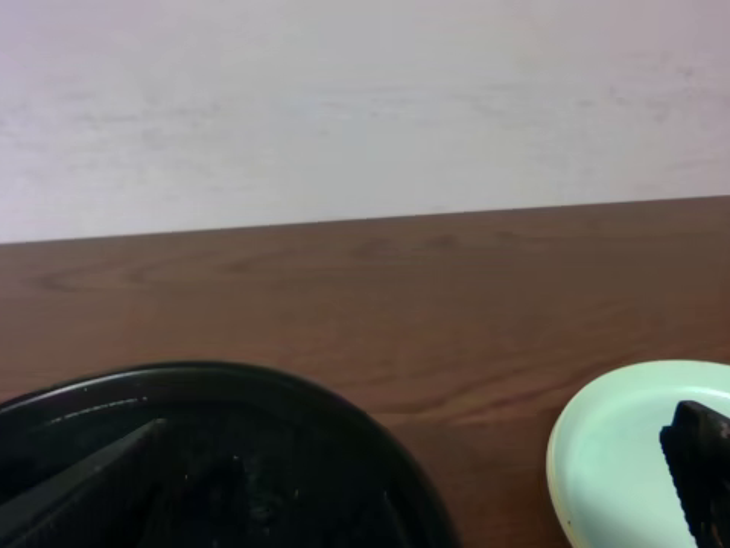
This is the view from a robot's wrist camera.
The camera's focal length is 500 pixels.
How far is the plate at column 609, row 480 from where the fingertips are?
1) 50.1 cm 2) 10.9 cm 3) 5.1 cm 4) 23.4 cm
4)
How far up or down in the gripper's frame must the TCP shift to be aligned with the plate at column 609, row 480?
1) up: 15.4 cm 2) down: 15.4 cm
2)
